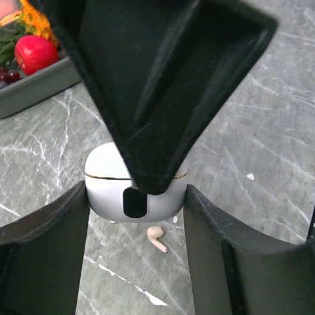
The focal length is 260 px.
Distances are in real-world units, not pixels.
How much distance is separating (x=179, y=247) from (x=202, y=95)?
228 mm

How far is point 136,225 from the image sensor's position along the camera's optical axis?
30.8cm

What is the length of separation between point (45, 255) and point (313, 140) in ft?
1.141

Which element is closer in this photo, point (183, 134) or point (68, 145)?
point (183, 134)

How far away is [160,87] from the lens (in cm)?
8.8

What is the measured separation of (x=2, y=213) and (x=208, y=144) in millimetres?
304

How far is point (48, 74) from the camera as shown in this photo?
1.429ft

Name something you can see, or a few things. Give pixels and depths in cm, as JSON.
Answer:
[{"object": "white charging case", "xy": [107, 187], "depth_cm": 12.6}]

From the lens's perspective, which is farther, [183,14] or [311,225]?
[311,225]

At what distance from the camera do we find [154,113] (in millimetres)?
94

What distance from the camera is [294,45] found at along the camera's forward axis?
0.440 m

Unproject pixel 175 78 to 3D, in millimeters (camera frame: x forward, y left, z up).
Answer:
(88, -6, 27)

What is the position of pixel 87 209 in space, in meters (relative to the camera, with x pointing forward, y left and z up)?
(0.130, 0.036, -0.027)

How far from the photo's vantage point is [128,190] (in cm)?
12.6

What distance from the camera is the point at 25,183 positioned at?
37.5 cm

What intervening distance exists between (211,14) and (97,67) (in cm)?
3.9

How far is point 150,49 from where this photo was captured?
0.083 metres

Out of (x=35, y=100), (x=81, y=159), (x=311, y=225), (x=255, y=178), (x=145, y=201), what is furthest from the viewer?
(x=35, y=100)
